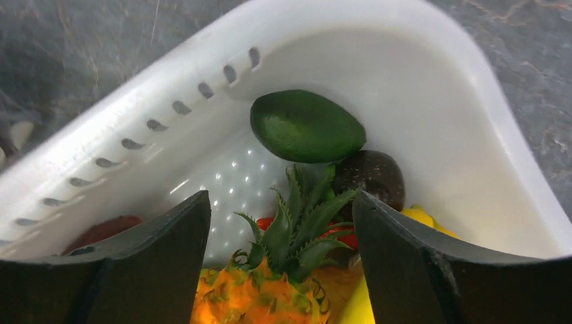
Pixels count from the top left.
the depth at the spot at pixel (347, 167)?

9.0 inches

Need depth of the pineapple at (270, 290) from the camera.

6.6 inches

Depth check: is the white basket at (135, 128) in front of the spot at pixel (233, 298) from the camera's point of view? Yes or no?

yes

What depth would a depth sensor at the camera report for the spot at pixel (527, 50)?

11.7 inches

Camera-to-spot at pixel (137, 30) range?

9.2 inches

How far is the spot at pixel (110, 250) from me, looking through this camera?

2.9 inches

